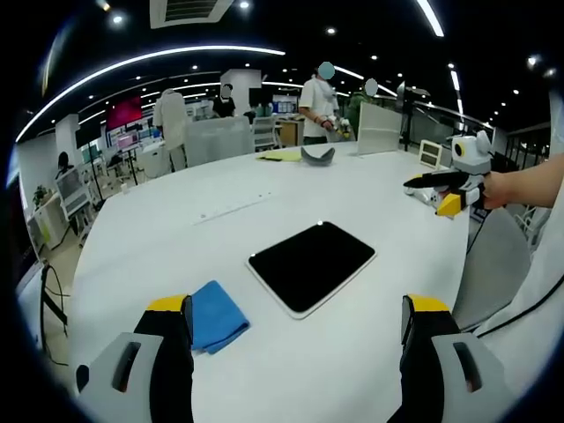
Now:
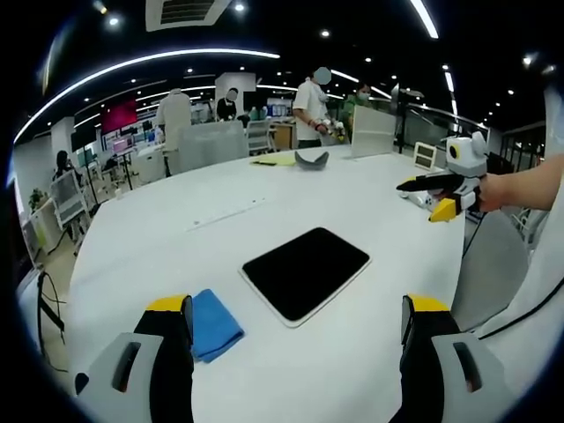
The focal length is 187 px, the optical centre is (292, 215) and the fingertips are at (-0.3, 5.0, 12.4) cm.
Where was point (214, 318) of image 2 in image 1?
[219, 310]
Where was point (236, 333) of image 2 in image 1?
[241, 324]
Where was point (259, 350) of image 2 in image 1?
[264, 342]
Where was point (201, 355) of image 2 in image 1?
[206, 346]
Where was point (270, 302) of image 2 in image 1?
[276, 294]
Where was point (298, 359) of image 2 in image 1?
[303, 352]
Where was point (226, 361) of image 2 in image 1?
[231, 353]
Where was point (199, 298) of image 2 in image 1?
[205, 290]
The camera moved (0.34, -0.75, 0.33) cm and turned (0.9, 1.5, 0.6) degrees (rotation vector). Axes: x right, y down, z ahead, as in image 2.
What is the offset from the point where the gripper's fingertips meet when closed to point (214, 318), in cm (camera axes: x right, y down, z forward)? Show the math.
In image 1: (219, 310)
Lens distortion: too large to triangulate
Depth by eye ≈ 23.3 cm
Right of the camera ≈ -11.6 cm
Down from the camera ≈ 15.5 cm
From the fingertips = (right, down, depth) - fingertips = (-11.6, 15.5, 23.3) - (-0.3, 5.0, 12.4) = (-11.3, 10.5, 10.9) cm
Is that point where the fingertips would close? no
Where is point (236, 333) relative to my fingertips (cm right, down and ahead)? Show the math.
In image 1: (241, 324)
Lens distortion: too large to triangulate
Depth by eye ≈ 21.7 cm
Right of the camera ≈ -7.8 cm
Down from the camera ≈ 16.6 cm
From the fingertips = (right, down, depth) - fingertips = (-7.8, 16.6, 21.7) - (-0.3, 5.0, 12.4) = (-7.5, 11.6, 9.3) cm
Is that point where the fingertips would close? no
